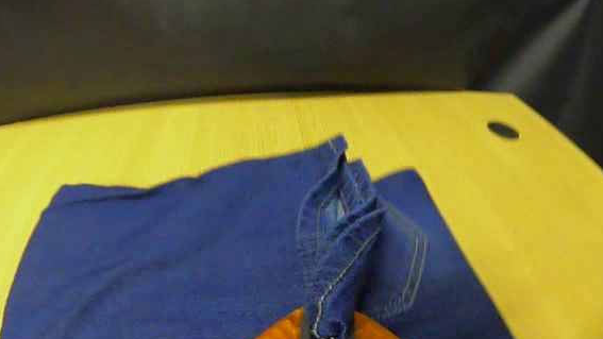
> the wooden counter located at [593, 259] or the blue jeans located at [167, 281] nearer to camera
A: the blue jeans
B: the wooden counter
A
> Guess how far the spot at pixel [517, 68] is from the lens.
A: 259 mm
B: 2075 mm
C: 518 mm
D: 1037 mm
C
> Looking at this photo, what's the depth of the spot at pixel [217, 203]?
A: 419 mm
B: 155 mm
C: 255 mm
C
> How far into the scene is the spot at pixel [539, 26], counting from the camera?
A: 878 mm
B: 451 mm
B
> Need to know if the spot at pixel [266, 18] is further from the camera than the spot at pixel [455, 303].
A: Yes
B: No
A
> Along the viewing direction, how far away is the spot at pixel [542, 329]?
A: 182 mm
B: 269 mm
A
> Find the distance between the spot at pixel [271, 232] and the camera.
A: 483 mm
B: 229 mm
B
> In the actual world, the wooden counter located at [593, 259] is how far from the spot at pixel [517, 68]?
A: 2006 mm
B: 446 mm
C: 210 mm
D: 946 mm
B
